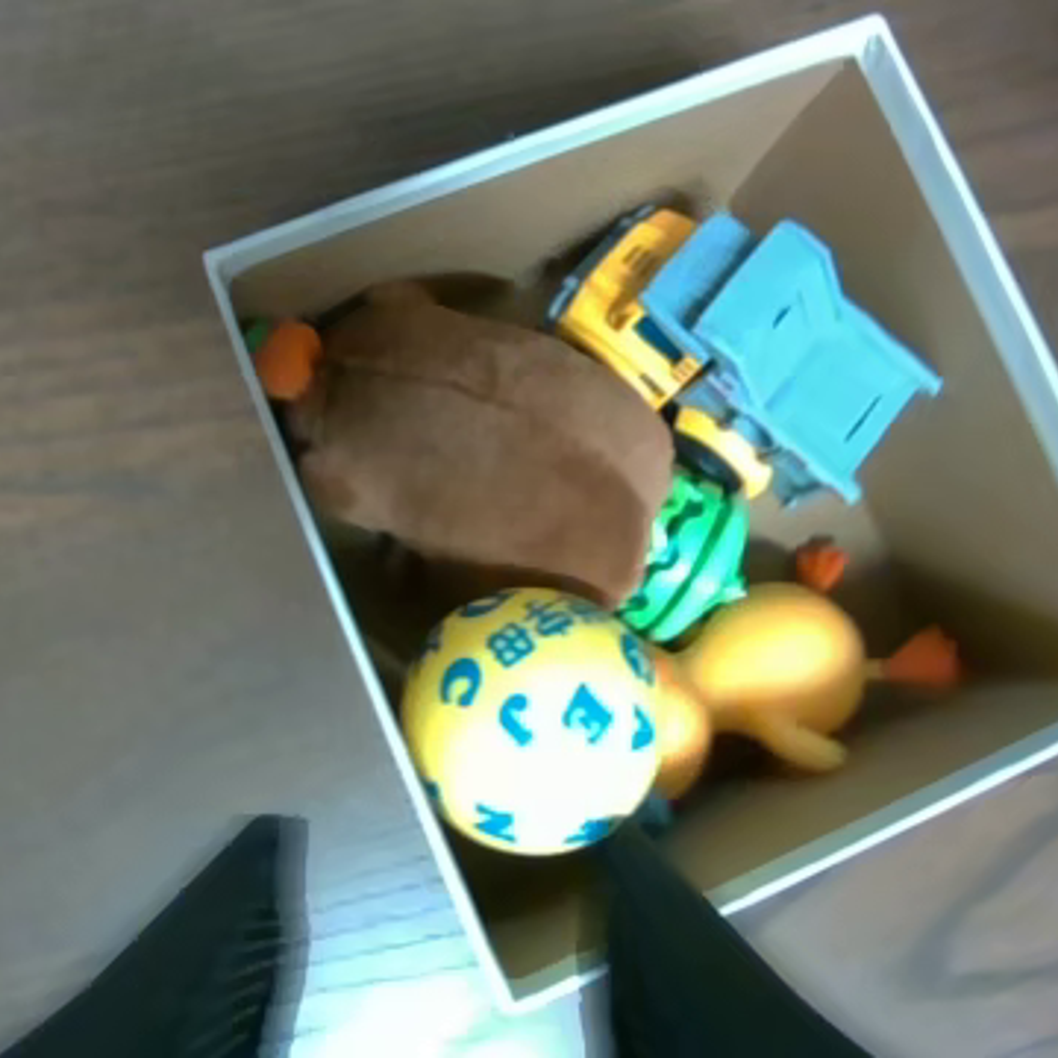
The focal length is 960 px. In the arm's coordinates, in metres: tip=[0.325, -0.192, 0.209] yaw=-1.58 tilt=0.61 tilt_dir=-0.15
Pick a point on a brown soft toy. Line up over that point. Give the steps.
Brown soft toy: at (489, 451)
Spot straight below the gripper: (354, 734)
Offset right in the picture ≈ 0.029 m
Offset up in the picture ≈ 0.074 m
Picture right, in the arm's axes = (cos(yaw), sin(yaw)) = (cos(-1.58), sin(-1.58)) = (-0.009, -1.000)
Picture up, in the arm's axes = (-sin(yaw), cos(yaw)) = (1.000, -0.009)
Move = offset right · picture right + offset up · picture up = 0.029 · (-0.009, -1.000) + 0.074 · (1.000, -0.009) = (0.074, -0.030) m
New position = tip + move = (0.325, -0.192) + (0.074, -0.030) = (0.399, -0.222) m
Length of the move = √(0.074² + (-0.030)²) = 0.080 m
Lined up before moving (within 0.02 m)? 0.080 ≥ 0.02, so no
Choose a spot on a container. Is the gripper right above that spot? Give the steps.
Container: at (991, 539)
Spot straight below the gripper: (354, 734)
Offset right in the picture ≈ 0.176 m
Offset up in the picture ≈ 0.060 m
Picture right, in the arm's axes = (cos(yaw), sin(yaw)) = (cos(-1.58), sin(-1.58)) = (-0.009, -1.000)
Picture up, in the arm's axes = (-sin(yaw), cos(yaw)) = (1.000, -0.009)
Move = offset right · picture right + offset up · picture up = 0.176 · (-0.009, -1.000) + 0.060 · (1.000, -0.009) = (0.058, -0.177) m
New position = tip + move = (0.325, -0.192) + (0.058, -0.177) = (0.383, -0.369) m
Length of the move = √(0.058² + (-0.177)²) = 0.186 m
Lined up (within 0.02 m)? 0.186 ≥ 0.02, so no
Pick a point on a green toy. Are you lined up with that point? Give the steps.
Green toy: at (692, 583)
Spot straight below the gripper: (354, 734)
Offset right in the picture ≈ 0.093 m
Offset up in the picture ≈ 0.046 m
Picture right, in the arm's axes = (cos(yaw), sin(yaw)) = (cos(-1.58), sin(-1.58)) = (-0.009, -1.000)
Picture up, in the arm's axes = (-sin(yaw), cos(yaw)) = (1.000, -0.009)
Move = offset right · picture right + offset up · picture up = 0.093 · (-0.009, -1.000) + 0.046 · (1.000, -0.009) = (0.045, -0.093) m
New position = tip + move = (0.325, -0.192) + (0.045, -0.093) = (0.370, -0.285) m
Length of the move = √(0.045² + (-0.093)²) = 0.103 m
Lined up (within 0.02 m)? 0.103 ≥ 0.02, so no
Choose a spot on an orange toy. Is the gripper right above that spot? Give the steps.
Orange toy: at (777, 671)
Spot straight below the gripper: (354, 734)
Offset right in the picture ≈ 0.121 m
Offset up in the picture ≈ 0.022 m
Picture right, in the arm's axes = (cos(yaw), sin(yaw)) = (cos(-1.58), sin(-1.58)) = (-0.009, -1.000)
Picture up, in the arm's axes = (-sin(yaw), cos(yaw)) = (1.000, -0.009)
Move = offset right · picture right + offset up · picture up = 0.121 · (-0.009, -1.000) + 0.022 · (1.000, -0.009) = (0.021, -0.121) m
New position = tip + move = (0.325, -0.192) + (0.021, -0.121) = (0.346, -0.313) m
Length of the move = √(0.021² + (-0.121)²) = 0.123 m
Lined up (within 0.02 m)? 0.123 ≥ 0.02, so no
